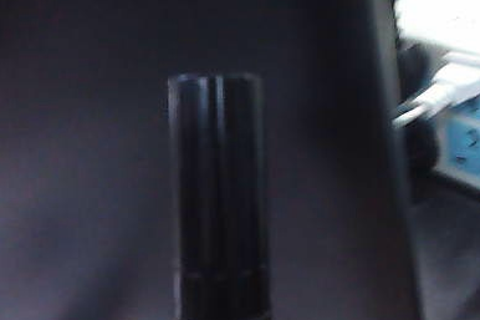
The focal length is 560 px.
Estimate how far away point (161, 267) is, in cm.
18.4
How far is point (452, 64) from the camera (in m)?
0.29
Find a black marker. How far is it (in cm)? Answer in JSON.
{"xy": [218, 254], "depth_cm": 8.3}
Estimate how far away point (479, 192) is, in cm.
32.9
